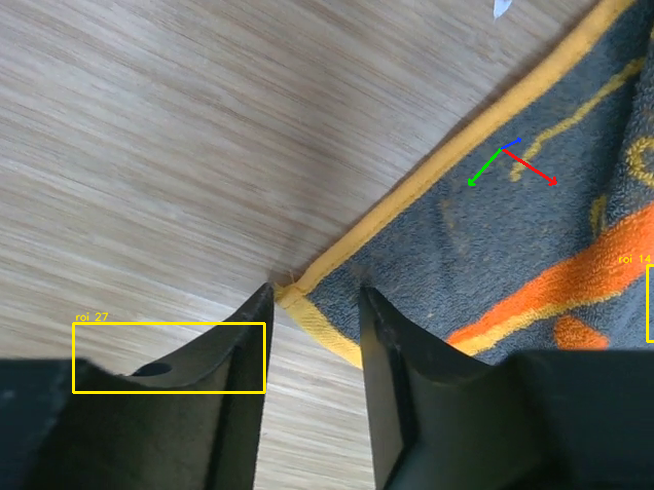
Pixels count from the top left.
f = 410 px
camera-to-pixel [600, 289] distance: 0.148m
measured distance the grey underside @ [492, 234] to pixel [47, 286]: 0.160m
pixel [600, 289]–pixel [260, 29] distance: 0.146m
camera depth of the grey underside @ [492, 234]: 0.141m
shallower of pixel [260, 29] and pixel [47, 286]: pixel [260, 29]
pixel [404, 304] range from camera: 0.157m
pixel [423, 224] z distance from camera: 0.138m
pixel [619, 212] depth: 0.133m
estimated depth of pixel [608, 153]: 0.125m
